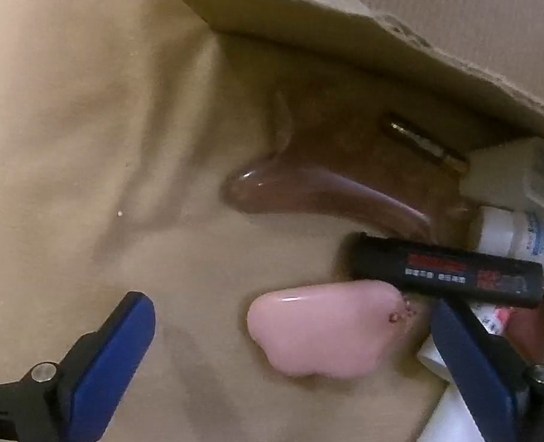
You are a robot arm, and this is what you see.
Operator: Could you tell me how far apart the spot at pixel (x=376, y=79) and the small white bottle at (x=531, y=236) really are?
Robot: 93 millimeters
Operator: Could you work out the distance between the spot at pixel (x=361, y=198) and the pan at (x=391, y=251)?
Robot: I can't find the pan in this picture.
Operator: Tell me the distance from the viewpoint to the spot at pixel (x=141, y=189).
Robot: 129 millimeters
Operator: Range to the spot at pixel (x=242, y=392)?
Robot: 136 millimeters
